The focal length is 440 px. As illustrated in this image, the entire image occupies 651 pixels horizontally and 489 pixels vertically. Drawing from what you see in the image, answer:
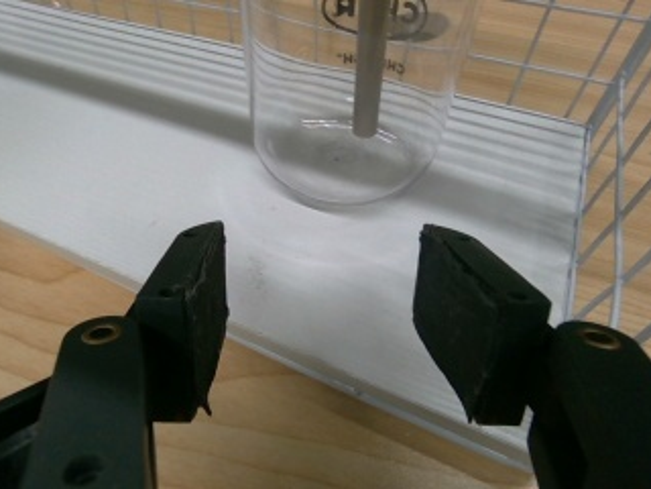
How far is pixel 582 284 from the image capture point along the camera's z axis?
171 mm

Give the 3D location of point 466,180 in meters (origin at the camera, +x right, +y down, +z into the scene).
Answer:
(0.056, -0.026, 0.181)

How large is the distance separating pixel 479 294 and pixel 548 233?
0.10 metres

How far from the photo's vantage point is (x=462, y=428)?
0.13 m

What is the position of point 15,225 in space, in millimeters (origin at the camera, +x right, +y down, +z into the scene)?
(-121, -8, 162)

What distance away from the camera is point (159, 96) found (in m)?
0.21

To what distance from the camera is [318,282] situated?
149mm

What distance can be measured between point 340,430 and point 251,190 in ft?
0.31

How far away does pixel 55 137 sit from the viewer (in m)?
0.19

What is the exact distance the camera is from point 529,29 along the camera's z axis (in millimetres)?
288

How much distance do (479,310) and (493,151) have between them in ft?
0.43

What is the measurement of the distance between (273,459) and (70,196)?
5.06 inches

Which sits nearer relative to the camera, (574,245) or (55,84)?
(574,245)

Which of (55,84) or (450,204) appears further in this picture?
(55,84)

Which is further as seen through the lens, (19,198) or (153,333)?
(19,198)

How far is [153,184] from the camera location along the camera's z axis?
0.578 feet

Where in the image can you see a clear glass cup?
(348, 96)

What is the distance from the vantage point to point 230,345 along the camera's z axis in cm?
15.1
